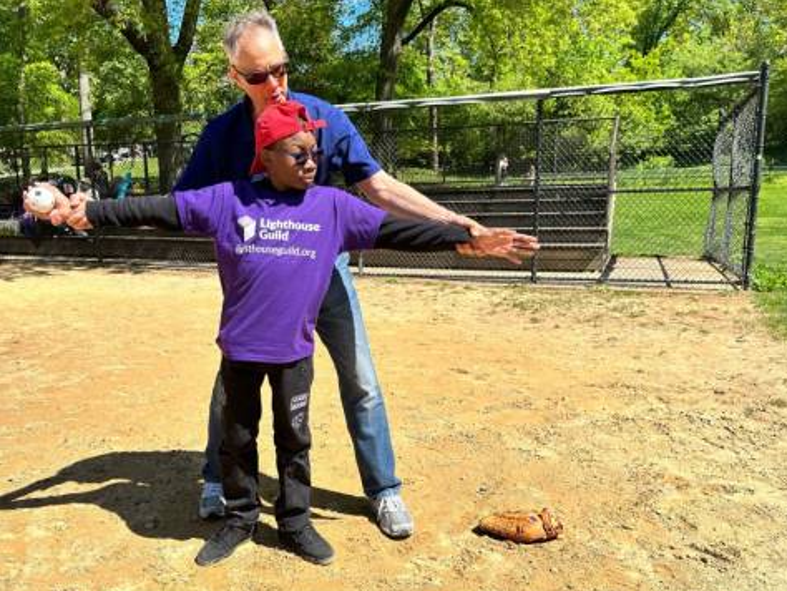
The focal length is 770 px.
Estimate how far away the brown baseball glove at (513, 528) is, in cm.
332.2
